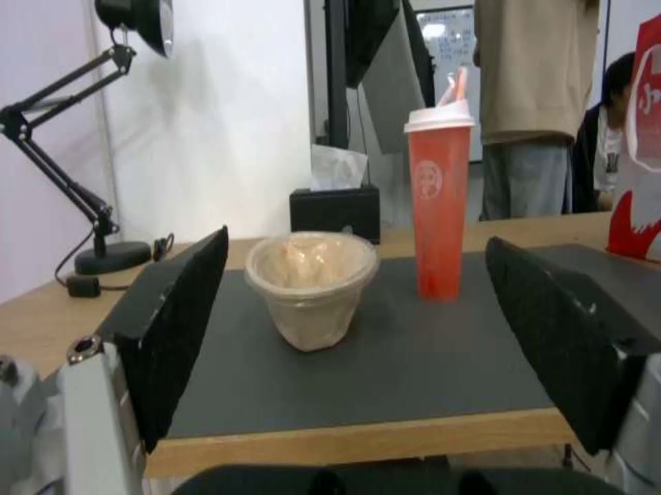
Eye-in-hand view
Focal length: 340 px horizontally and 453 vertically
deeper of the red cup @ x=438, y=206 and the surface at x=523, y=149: The surface at x=523, y=149
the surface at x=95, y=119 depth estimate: 841 mm
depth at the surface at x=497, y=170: 1362 mm
